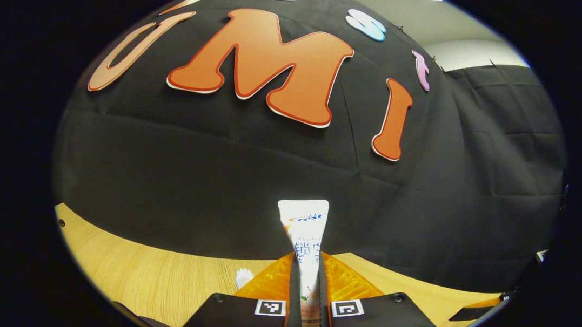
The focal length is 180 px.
The white toothpaste tube near <303, 222> lies at roughly 13.1 centimeters from the camera.
The camera depth at the spot at pixel <378, 58> is 46.0 centimeters.
The spot at pixel <207, 90> has a depth from the camera of 28.7 centimeters.
Measured in 3D, the distance from the spot at pixel <207, 90> to the white toothpaste tube near <303, 222> is 32.3 centimeters.
The range from the camera to the spot at pixel <407, 186> is 60.7 centimeters.
